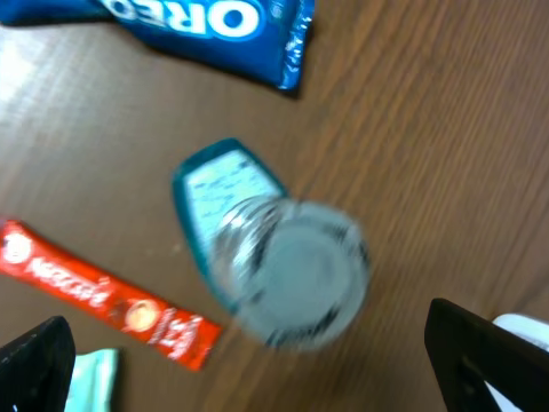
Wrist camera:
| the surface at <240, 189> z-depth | 115 mm |
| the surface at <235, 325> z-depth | 253 mm |
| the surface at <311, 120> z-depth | 261 mm |
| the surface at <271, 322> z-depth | 78 mm |
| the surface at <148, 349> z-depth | 237 mm |
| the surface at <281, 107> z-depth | 255 mm |
